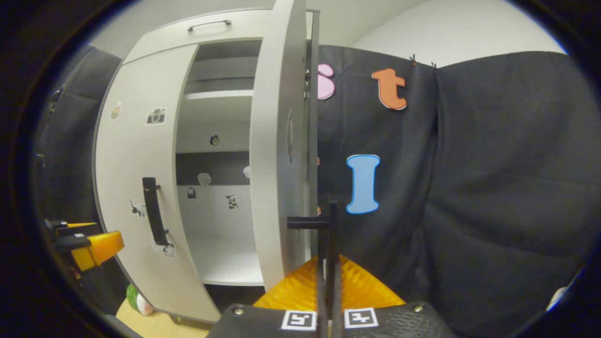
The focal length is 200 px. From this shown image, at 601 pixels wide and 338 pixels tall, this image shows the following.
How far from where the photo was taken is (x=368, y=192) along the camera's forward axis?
32.49 inches

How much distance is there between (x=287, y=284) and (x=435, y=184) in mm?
959

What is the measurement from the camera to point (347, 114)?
0.809m

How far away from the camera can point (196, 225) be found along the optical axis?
545 mm

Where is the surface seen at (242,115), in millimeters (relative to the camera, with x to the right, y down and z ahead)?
(-161, -165, 488)

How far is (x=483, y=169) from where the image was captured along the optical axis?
1.663ft

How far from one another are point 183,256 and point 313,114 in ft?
1.313

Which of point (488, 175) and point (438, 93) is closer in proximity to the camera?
point (488, 175)

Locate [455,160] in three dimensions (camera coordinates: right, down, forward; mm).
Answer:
(700, -54, 662)

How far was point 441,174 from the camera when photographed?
740 millimetres

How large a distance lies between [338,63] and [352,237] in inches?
38.76

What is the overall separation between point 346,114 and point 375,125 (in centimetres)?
15.0

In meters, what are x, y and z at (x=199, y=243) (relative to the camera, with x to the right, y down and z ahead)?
(-0.329, 0.255, 0.503)

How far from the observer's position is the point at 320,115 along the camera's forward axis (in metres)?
0.800

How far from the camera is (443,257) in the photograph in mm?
653

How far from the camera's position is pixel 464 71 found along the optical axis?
1.873 feet

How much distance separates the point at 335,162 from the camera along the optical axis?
0.811m

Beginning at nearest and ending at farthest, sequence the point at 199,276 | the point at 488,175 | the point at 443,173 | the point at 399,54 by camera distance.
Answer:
the point at 199,276 → the point at 488,175 → the point at 443,173 → the point at 399,54

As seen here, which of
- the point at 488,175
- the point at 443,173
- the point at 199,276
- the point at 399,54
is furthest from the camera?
the point at 399,54

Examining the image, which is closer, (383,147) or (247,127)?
(247,127)

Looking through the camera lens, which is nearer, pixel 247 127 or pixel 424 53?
pixel 247 127

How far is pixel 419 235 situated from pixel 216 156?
3.520 ft

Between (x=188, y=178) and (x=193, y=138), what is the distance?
0.143 metres
